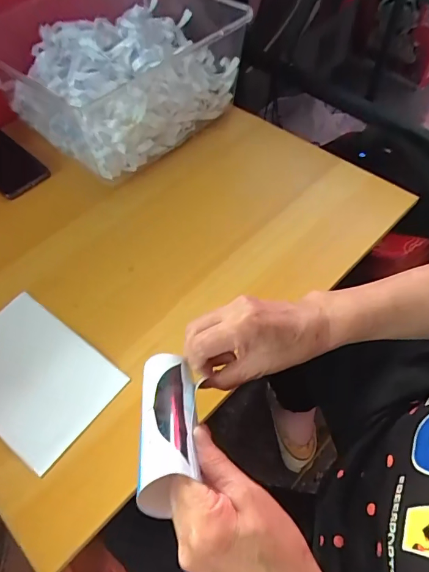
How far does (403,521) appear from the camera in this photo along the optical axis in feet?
0.81

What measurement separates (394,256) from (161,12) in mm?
531

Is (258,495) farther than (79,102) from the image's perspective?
No

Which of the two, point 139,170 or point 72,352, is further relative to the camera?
point 139,170

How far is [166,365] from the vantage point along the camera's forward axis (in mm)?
340

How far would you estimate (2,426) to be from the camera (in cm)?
39.1

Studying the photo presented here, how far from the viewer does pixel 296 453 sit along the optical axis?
0.82 metres

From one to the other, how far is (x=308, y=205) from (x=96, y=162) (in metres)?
0.30

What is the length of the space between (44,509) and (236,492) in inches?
8.09

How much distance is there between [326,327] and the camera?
345 mm

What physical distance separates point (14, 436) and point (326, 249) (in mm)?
421

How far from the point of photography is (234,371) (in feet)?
1.12

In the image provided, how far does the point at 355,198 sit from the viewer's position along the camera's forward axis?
56.9cm

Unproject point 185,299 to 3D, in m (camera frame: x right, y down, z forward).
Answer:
(-0.036, 0.017, 0.488)

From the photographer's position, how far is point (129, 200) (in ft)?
1.89

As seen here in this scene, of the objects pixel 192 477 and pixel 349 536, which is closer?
pixel 192 477

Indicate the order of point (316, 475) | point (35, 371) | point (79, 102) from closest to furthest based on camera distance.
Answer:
1. point (35, 371)
2. point (79, 102)
3. point (316, 475)

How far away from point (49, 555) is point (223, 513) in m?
0.19

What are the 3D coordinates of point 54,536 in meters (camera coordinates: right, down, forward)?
(-0.141, 0.220, 0.338)

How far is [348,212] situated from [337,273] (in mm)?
104

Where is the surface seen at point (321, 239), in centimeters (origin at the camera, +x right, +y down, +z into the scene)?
(14.1, -6.1, 54.2)

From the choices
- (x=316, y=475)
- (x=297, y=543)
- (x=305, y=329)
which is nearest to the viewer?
(x=297, y=543)

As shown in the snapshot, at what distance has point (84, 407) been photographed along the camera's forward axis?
406mm
